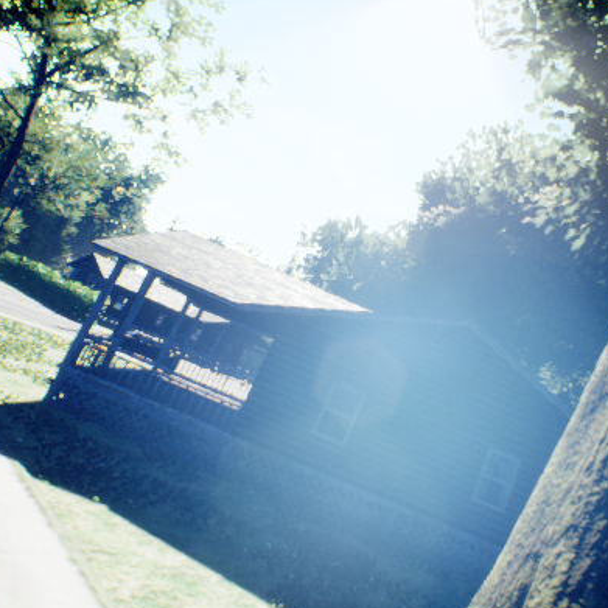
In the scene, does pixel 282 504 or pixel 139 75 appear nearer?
pixel 282 504

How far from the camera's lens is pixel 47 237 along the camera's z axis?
86.2 metres

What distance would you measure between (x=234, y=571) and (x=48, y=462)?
4.34 meters

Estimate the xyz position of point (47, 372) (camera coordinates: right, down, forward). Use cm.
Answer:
(-847, 231, 1851)

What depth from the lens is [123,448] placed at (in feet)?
43.7

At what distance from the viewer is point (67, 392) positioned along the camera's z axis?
15869 mm

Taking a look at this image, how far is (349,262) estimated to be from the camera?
29.8 m

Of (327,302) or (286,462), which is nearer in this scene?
(286,462)

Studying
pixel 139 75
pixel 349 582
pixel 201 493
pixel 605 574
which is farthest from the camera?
pixel 139 75

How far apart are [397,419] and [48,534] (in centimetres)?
925

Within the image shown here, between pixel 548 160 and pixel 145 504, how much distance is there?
13.0m

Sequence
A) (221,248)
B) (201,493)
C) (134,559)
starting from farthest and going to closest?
1. (221,248)
2. (201,493)
3. (134,559)

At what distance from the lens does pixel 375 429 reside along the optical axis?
14.3m

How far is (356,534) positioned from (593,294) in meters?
18.8

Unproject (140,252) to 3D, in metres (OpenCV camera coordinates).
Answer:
(-4.64, -1.51, 15.55)

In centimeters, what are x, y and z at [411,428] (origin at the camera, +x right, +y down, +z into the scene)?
(321, 364, 1430)

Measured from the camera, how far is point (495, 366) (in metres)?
14.5

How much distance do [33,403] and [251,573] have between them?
8228 mm

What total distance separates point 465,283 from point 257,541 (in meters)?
20.7

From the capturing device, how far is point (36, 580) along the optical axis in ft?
20.6

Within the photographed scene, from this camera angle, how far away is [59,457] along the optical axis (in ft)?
35.9

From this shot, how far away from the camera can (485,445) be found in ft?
46.4

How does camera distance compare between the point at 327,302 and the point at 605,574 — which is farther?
the point at 327,302
